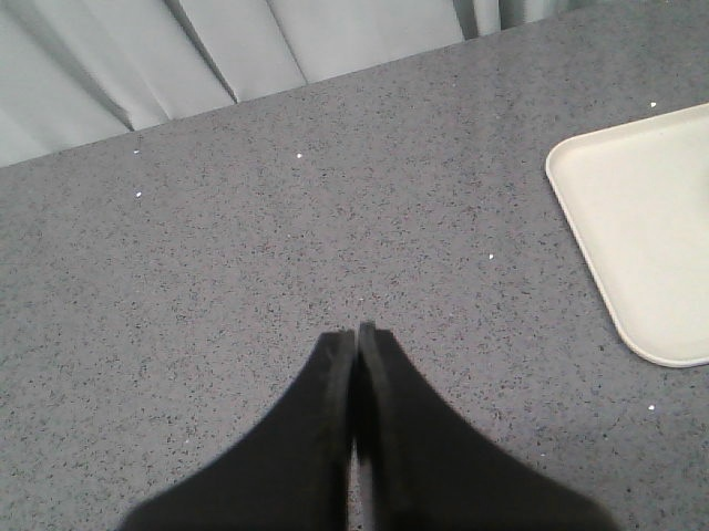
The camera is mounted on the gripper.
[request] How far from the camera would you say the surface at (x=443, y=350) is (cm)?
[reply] 41.0cm
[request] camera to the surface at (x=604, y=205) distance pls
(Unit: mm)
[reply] 447mm
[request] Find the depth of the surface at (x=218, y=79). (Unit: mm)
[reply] 638mm
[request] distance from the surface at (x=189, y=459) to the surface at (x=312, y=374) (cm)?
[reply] 36.1cm
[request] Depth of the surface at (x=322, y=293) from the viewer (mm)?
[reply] 467mm
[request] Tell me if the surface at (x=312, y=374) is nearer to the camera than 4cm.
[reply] nope
